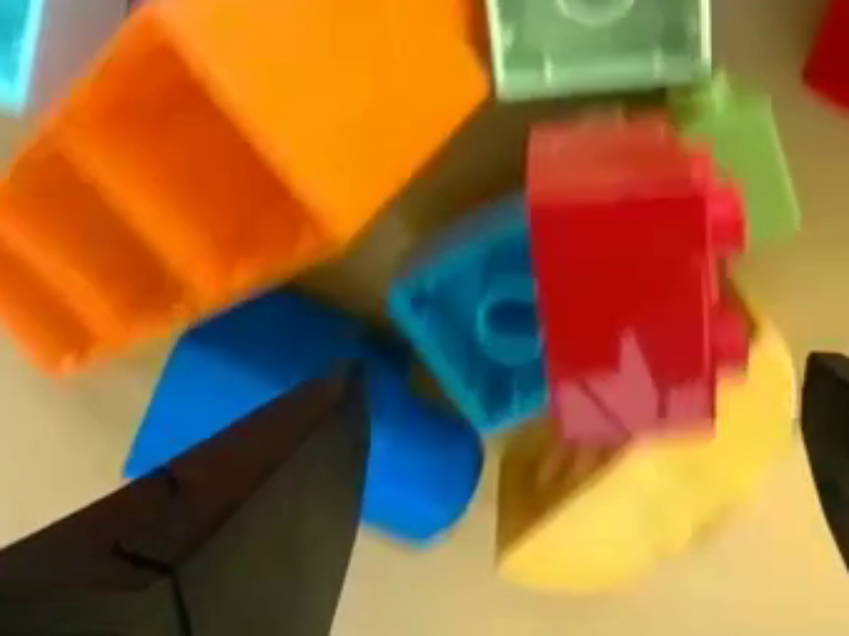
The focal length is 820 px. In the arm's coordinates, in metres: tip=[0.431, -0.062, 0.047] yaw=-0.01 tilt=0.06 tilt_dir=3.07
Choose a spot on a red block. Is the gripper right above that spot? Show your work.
Red block: at (624, 281)
Where the gripper would land: (606, 403)
Gap right in the picture ≈ 0.001 m
Gap up in the picture ≈ 0.021 m
Picture right, in the arm's axes = (cos(yaw), sin(yaw)) = (cos(-0.01), sin(-0.01)) = (1.000, -0.010)
Picture up, in the arm's axes = (-sin(yaw), cos(yaw)) = (0.010, 1.000)
Move = gap right * picture right + gap up * picture up = 0.001 * (1.000, -0.010) + 0.021 * (0.010, 1.000) = (0.001, 0.021) m
New position = tip + move = (0.431, -0.062) + (0.001, 0.021) = (0.432, -0.041) m
Length of the move = sqrt(0.001^2 + 0.021^2) = 0.021 m
Lined up (within 0.02 m)? 0.021 >= 0.02, so no
